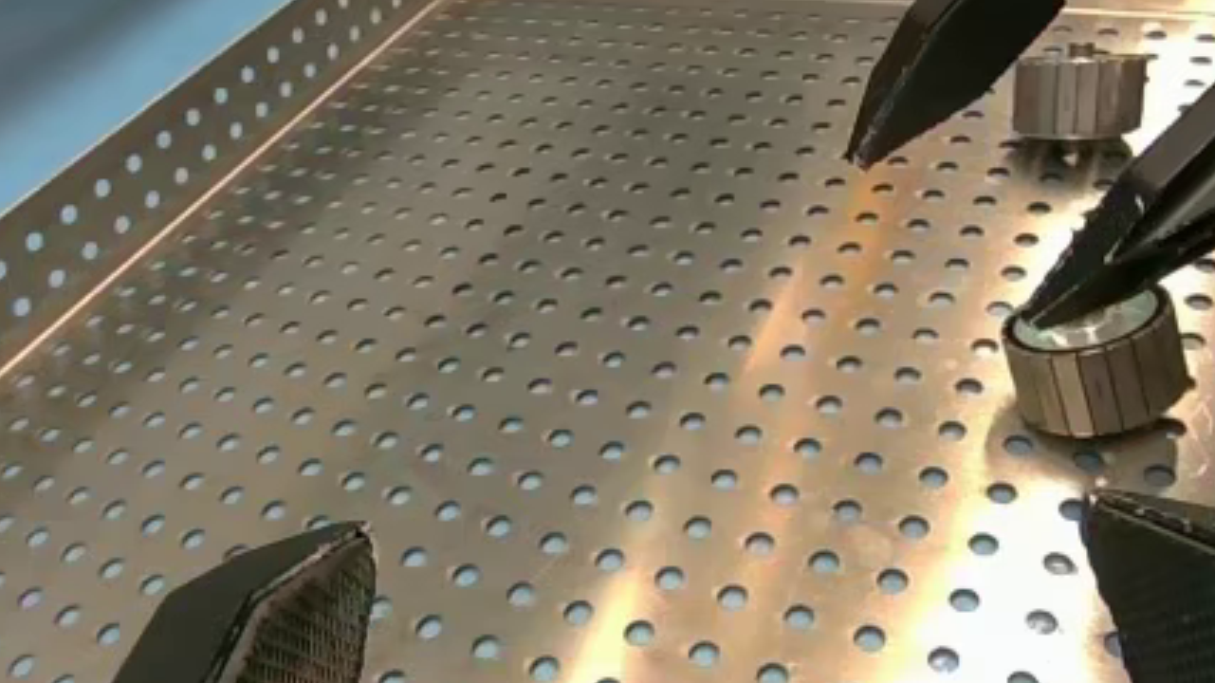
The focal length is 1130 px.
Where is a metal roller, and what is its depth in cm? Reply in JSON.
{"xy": [1105, 371], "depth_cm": 23.8}
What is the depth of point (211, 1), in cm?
54.2
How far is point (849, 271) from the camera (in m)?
0.31
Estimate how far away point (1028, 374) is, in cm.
24.8
